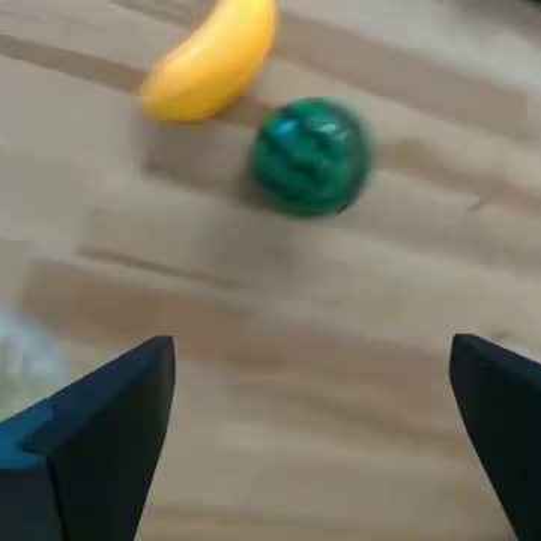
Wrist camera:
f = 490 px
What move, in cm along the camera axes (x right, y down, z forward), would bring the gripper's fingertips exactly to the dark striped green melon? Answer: [0.9, -7.8, 13.4]
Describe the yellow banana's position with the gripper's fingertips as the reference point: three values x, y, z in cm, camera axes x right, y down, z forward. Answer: [-3.9, -12.5, 13.4]
